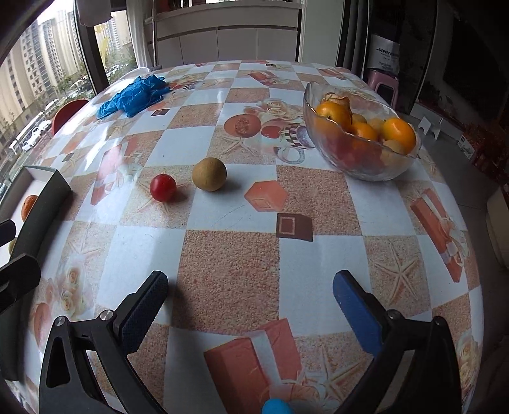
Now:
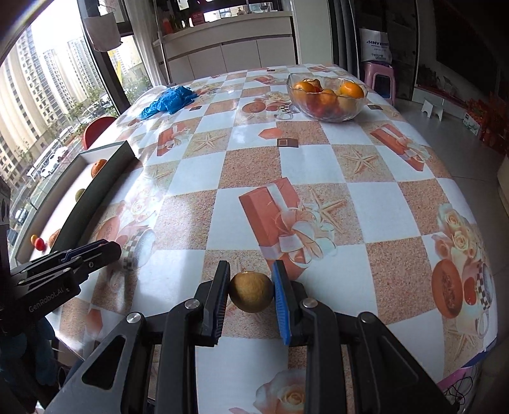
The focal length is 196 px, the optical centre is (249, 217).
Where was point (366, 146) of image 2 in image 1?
[407, 239]
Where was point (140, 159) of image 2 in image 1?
[74, 201]
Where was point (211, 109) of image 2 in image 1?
[179, 117]
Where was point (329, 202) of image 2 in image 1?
[344, 368]
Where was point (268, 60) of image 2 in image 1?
[266, 52]
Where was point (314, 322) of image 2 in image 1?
on the gripper
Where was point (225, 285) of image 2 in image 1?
on the gripper
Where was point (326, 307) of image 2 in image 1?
on the gripper
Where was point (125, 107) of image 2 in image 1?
[104, 88]
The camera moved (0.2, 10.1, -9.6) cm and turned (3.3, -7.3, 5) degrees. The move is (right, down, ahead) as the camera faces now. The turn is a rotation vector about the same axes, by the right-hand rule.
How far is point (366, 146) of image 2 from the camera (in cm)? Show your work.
Same point in image 1: (407, 239)
Lens distortion: too large to triangulate
Estimated depth ≈ 20.1 cm
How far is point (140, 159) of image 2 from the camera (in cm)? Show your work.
Same point in image 1: (74, 201)
Lens distortion: too large to triangulate
Estimated depth ≈ 26.8 cm
